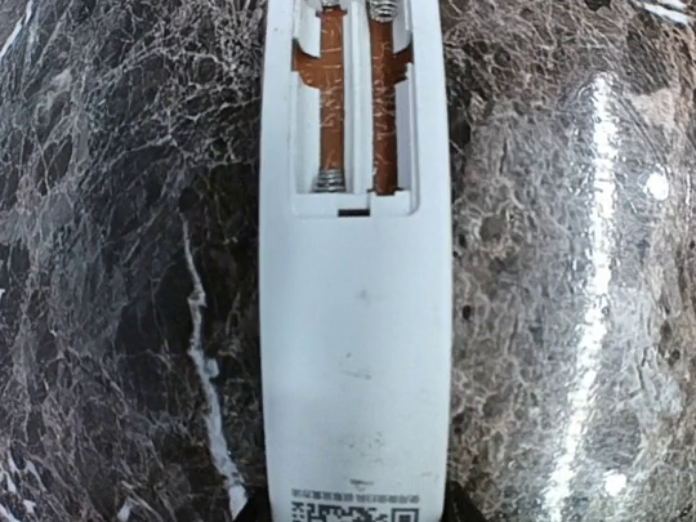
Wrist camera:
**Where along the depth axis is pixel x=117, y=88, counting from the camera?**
The estimated depth of pixel x=117, y=88 from the camera is 11.2 centimetres.

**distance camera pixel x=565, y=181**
Looking through the camera, pixel x=565, y=181 is about 9.3 centimetres away.

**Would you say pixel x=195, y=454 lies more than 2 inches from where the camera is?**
Yes

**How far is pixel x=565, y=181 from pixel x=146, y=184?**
Pixel x=146, y=184 lies at a distance from pixel x=565, y=181 of about 10.5 centimetres.

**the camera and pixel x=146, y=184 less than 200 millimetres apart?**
Yes

